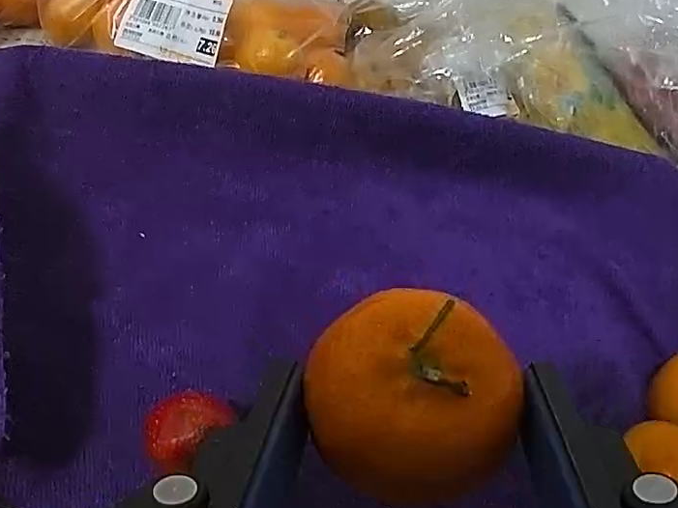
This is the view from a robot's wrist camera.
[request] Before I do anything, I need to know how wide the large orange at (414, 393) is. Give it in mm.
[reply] about 40 mm
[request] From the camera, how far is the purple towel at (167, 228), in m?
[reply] about 0.190 m
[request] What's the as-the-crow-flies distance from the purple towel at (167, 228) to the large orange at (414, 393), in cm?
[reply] about 12.6 cm
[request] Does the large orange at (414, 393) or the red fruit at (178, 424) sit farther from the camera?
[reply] the red fruit
